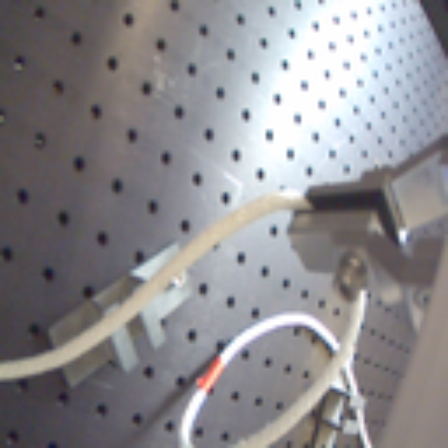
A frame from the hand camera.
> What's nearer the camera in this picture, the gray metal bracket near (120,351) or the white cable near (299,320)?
gray metal bracket
